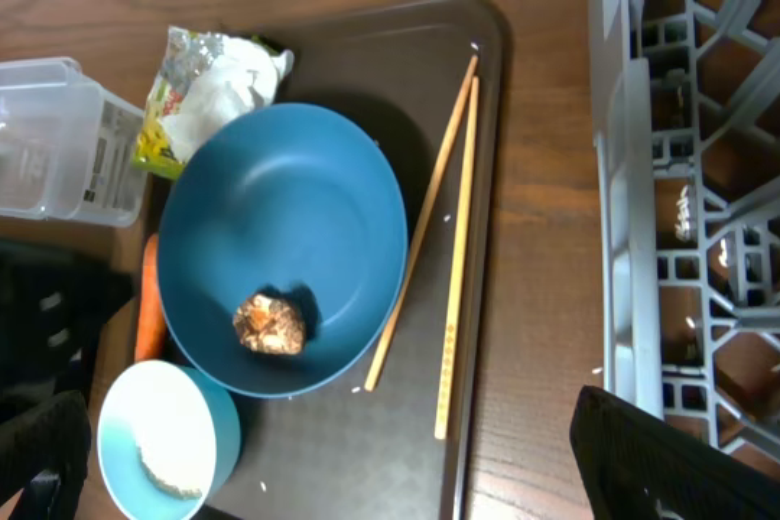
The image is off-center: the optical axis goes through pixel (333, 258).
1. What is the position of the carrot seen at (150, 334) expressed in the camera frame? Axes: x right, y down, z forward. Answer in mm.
-155, 65, 398
